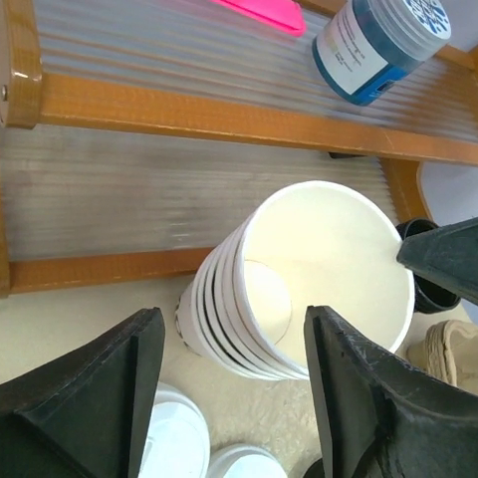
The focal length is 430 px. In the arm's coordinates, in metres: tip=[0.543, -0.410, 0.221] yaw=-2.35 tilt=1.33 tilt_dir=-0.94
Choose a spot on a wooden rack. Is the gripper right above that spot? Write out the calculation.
Wooden rack: pixel (36, 84)
Spot straight below the gripper: (89, 382)
Offset right in the picture ≈ -0.078 m
Offset up in the picture ≈ 0.082 m
Picture right, in the arm's axes = (cos(yaw), sin(yaw)) = (cos(-2.35), sin(-2.35)) = (-0.703, -0.711)
Picture up, in the arm's axes = (-sin(yaw), cos(yaw)) = (0.711, -0.703)
Move = offset right × picture right + offset up × picture up = -0.078 × (-0.703, -0.711) + 0.082 × (0.711, -0.703) = (0.113, -0.002) m
Target = tip + move = (0.543, -0.410) + (0.113, -0.002) = (0.656, -0.412) m
Length of the move = √(0.113² + (-0.002)²) = 0.113 m
Lined up (within 0.02 m)? 0.113 ≥ 0.02, so no
